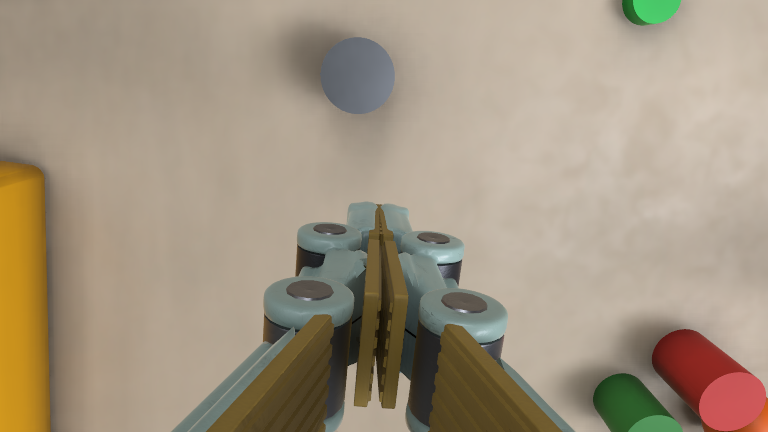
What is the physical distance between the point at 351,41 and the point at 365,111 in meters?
0.05

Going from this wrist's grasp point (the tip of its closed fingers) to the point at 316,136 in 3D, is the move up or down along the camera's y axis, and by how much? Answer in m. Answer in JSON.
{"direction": "up", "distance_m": 0.083}

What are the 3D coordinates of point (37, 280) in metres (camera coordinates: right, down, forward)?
(-0.296, 0.055, 0.449)

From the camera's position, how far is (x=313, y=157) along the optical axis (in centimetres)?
44.6

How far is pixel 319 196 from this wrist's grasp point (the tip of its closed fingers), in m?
0.26

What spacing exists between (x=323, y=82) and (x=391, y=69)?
1.91 inches

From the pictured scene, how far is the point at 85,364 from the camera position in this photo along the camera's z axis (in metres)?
0.49

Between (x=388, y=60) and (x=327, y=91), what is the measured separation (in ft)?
0.16

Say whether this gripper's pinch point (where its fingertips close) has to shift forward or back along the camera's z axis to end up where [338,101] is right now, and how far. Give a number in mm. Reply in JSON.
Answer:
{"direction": "forward", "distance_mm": 172}

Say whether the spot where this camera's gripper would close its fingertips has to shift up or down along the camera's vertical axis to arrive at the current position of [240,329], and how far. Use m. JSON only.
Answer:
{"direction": "down", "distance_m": 0.089}

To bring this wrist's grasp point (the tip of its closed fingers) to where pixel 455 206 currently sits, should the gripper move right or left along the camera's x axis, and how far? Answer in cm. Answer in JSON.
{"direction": "right", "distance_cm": 6.6}

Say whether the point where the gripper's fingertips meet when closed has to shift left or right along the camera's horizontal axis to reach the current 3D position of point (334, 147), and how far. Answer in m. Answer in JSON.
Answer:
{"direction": "left", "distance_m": 0.039}

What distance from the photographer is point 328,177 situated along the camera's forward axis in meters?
0.45

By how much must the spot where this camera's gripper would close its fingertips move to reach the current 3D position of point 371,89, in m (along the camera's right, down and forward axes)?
(-0.006, -0.105, 0.170)

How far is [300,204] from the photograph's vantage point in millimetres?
457

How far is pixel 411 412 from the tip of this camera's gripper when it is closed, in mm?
80

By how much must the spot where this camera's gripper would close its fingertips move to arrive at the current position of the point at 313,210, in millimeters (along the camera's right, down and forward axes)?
(-59, -21, 259)

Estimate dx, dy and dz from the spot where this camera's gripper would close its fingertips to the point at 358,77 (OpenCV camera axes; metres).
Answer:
(-0.015, -0.113, 0.168)

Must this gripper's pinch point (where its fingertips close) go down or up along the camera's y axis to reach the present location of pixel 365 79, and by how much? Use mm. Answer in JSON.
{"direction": "up", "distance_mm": 112}

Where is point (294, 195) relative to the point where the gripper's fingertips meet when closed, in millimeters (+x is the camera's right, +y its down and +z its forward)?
(-74, -34, 255)
